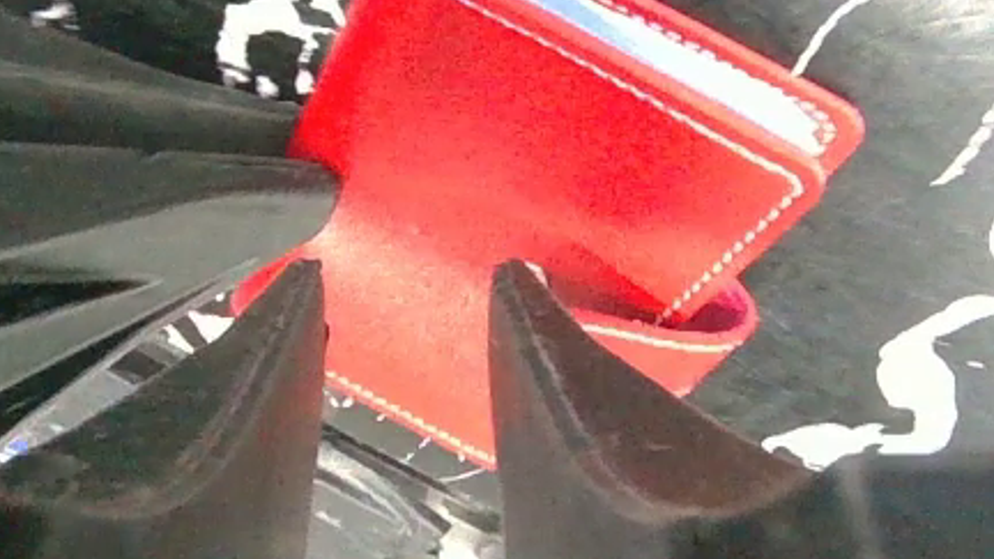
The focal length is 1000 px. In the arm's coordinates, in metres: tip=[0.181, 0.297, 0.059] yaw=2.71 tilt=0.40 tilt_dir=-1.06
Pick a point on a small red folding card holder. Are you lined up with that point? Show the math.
Small red folding card holder: pixel (546, 127)
Going straight down, the gripper lands at: (447, 182)
Gap right in the image ≈ 0.016 m
Gap up in the image ≈ 0.015 m
Image right, in the arm's axes = (cos(yaw), sin(yaw)) = (cos(2.71), sin(2.71)) = (-0.908, 0.418)
Image up, in the arm's axes = (-sin(yaw), cos(yaw)) = (-0.418, -0.908)
Move = gap right · image right + gap up · image up = 0.016 · (-0.908, 0.418) + 0.015 · (-0.418, -0.908) = (-0.021, -0.007) m
Target = tip + move = (0.181, 0.297) + (-0.021, -0.007) = (0.160, 0.290) m
Length of the move = √((-0.021)² + (-0.007)²) = 0.022 m
Lined up (within 0.02 m)? 0.022 ≥ 0.02, so no
